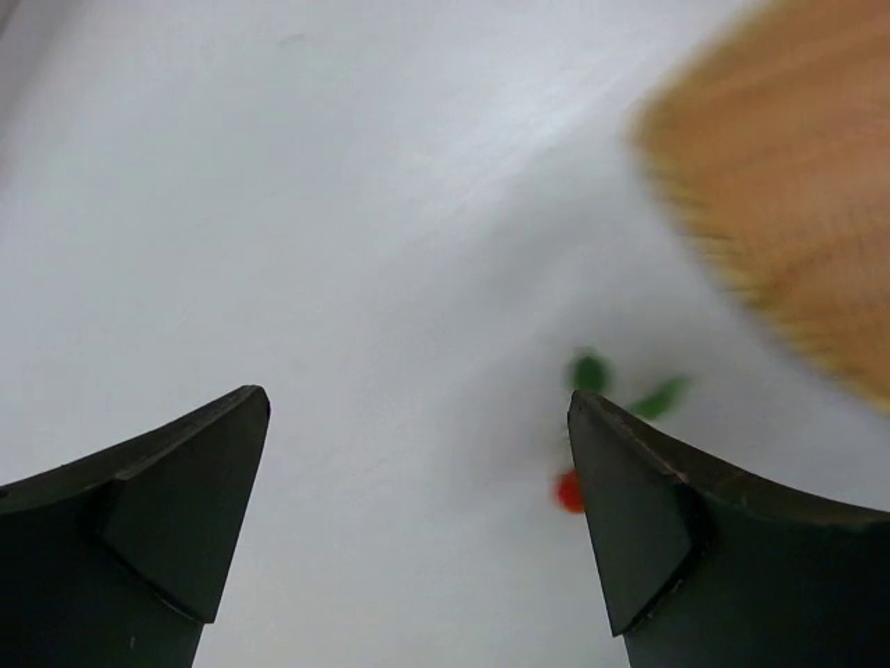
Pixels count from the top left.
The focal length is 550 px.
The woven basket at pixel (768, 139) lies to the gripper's right.
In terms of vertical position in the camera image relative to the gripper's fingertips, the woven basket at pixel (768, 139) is further up.
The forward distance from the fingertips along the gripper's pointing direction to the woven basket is 13 centimetres.
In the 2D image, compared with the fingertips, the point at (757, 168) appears higher.
